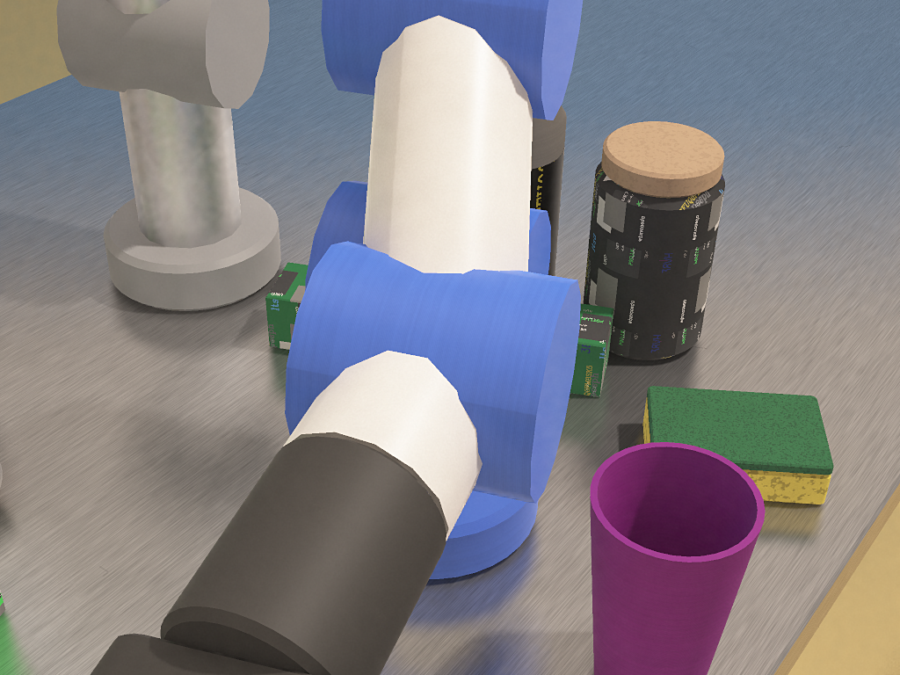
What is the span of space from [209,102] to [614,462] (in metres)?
0.346

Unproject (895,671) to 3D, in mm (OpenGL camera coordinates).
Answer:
(502, -376, -1416)

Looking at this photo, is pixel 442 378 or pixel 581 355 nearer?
pixel 442 378

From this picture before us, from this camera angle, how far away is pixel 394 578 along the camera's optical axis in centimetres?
39.4

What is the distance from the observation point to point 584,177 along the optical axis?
3.122 feet

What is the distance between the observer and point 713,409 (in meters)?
0.685

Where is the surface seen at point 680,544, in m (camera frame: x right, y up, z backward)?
(0.103, -0.092, -0.559)

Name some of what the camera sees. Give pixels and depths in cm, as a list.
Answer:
- sponge [749, 436]: 66.7 cm

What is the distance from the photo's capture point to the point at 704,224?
712 millimetres

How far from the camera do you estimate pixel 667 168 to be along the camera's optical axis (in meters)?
0.695

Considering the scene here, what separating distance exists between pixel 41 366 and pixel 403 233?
1.200 feet

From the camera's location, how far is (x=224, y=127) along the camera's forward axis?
0.770 m

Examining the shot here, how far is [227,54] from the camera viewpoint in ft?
2.372

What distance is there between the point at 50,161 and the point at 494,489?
24.57 inches

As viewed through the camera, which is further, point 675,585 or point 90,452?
point 90,452

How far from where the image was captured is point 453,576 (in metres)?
0.614

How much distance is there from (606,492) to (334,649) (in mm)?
192

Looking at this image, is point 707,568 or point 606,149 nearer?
point 707,568
